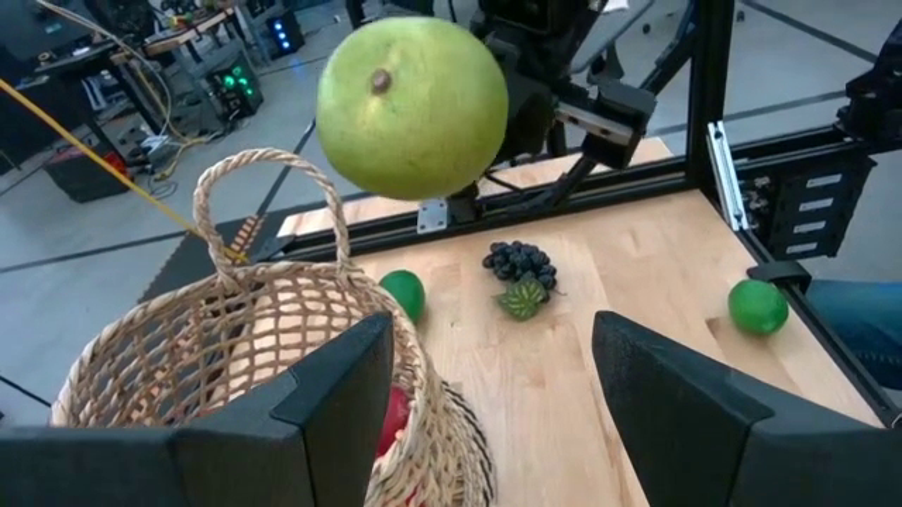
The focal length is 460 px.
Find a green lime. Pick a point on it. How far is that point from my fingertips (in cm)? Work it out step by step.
Where the fingertips would meet: pixel (497, 337), depth ≈ 11.0 cm
Green lime: pixel (758, 307), depth ≈ 45.9 cm
Ahead = object depth − fingertip depth = 45.9 − 11.0 = 34.9 cm
Right of the fingertips ≈ 29.9 cm
Down from the fingertips ≈ 3.2 cm
Total distance = √(ahead² + right² + down²) = √(34.9² + 29.9² + 3.2²) = 46.1 cm
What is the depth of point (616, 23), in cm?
132.2
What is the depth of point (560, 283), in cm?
61.0
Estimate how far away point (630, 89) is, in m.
0.252
